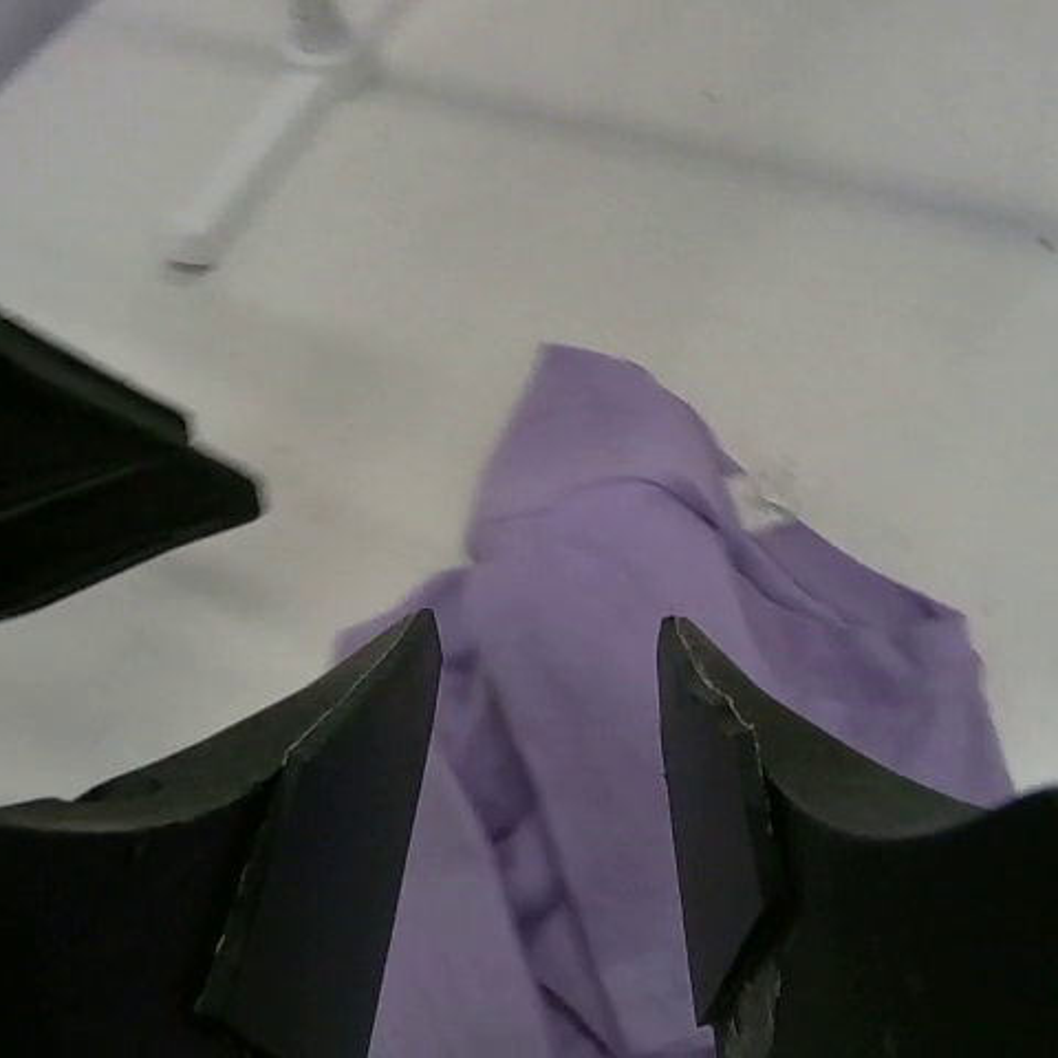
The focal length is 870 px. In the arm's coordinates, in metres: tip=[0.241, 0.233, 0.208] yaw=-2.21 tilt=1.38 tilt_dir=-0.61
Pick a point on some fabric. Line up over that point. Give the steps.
Fabric: pixel (609, 530)
Where the gripper would land: (663, 828)
Gap right in the picture: about -0.012 m
Gap up in the picture: about 0.100 m
Picture right, in the arm's axes = (cos(yaw), sin(yaw)) = (cos(-2.21), sin(-2.21)) = (-0.597, -0.803)
Picture up, in the arm's axes = (-sin(yaw), cos(yaw)) = (0.803, -0.597)
Move = gap right * picture right + gap up * picture up = -0.012 * (-0.597, -0.803) + 0.100 * (0.803, -0.597) = (0.087, -0.050) m
New position = tip + move = (0.241, 0.233) + (0.087, -0.050) = (0.328, 0.183) m
Distance to move = sqrt(0.087^2 + (-0.050)^2) = 0.100 m
Lined up already (within 0.02 m)? 0.100 >= 0.02, so no
